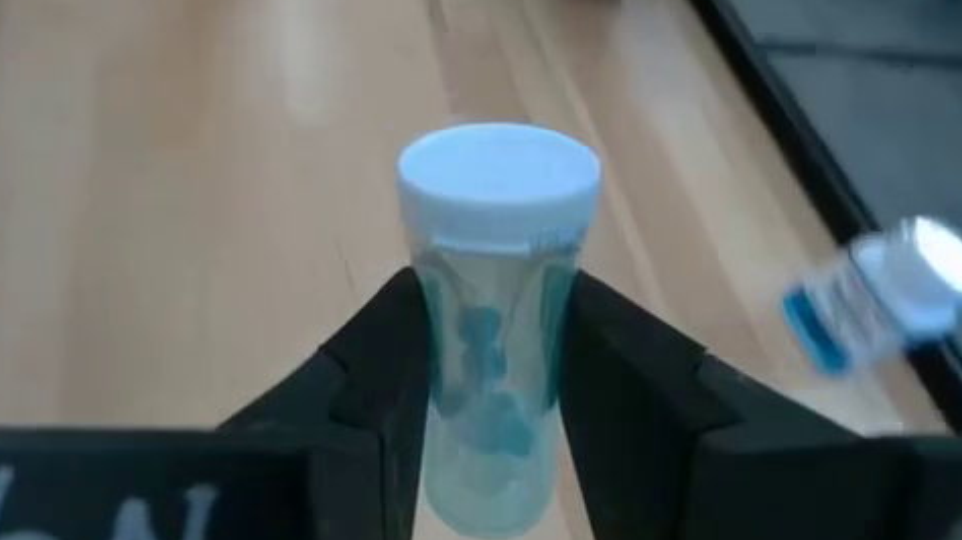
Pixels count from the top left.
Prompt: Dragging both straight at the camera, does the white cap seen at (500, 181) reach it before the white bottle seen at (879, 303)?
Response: yes

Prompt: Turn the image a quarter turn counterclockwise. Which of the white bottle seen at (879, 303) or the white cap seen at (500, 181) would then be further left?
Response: the white cap

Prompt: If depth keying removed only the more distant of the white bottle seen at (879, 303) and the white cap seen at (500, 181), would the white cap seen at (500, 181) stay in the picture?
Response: yes

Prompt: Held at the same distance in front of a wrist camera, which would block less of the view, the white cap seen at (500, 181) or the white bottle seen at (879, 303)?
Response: the white cap

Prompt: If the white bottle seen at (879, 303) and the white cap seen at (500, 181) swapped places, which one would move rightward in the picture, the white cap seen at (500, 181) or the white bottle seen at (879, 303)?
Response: the white cap

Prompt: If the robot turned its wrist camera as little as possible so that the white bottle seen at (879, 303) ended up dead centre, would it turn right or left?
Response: right

